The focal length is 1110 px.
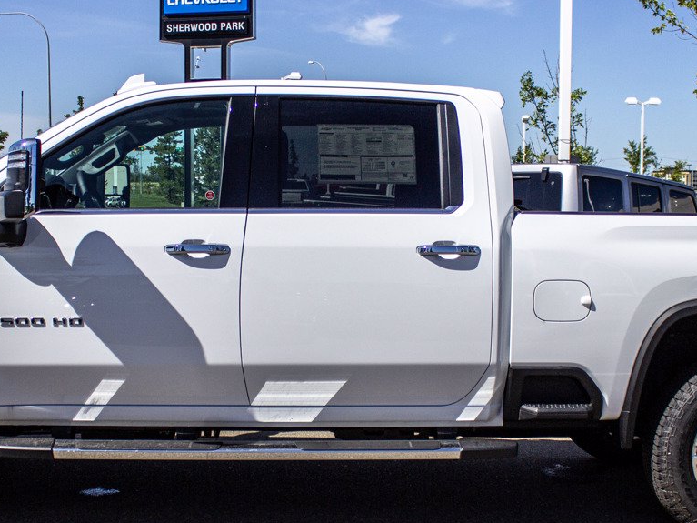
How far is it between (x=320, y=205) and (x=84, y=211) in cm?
109

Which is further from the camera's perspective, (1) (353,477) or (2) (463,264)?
(1) (353,477)

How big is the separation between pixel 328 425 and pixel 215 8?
12.5 metres

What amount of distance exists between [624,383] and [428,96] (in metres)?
1.63

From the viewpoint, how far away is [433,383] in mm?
5085

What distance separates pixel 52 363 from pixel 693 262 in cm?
297

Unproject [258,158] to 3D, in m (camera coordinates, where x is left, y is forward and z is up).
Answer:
(0.42, 5.18, 0.48)

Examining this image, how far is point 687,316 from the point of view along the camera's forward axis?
512 centimetres

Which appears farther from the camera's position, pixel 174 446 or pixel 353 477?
pixel 353 477

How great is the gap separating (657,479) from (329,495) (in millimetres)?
1795

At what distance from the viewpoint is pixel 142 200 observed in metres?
5.17

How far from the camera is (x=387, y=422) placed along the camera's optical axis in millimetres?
5103

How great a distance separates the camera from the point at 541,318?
507 cm

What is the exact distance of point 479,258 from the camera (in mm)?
5029

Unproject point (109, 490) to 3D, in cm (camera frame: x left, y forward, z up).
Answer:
(133, 607, -127)

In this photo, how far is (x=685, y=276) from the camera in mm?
5092

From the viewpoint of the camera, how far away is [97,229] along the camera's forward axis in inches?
197

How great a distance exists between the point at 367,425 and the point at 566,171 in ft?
24.6

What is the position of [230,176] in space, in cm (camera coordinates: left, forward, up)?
(55, 517, 40)

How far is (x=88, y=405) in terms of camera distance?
5.08m
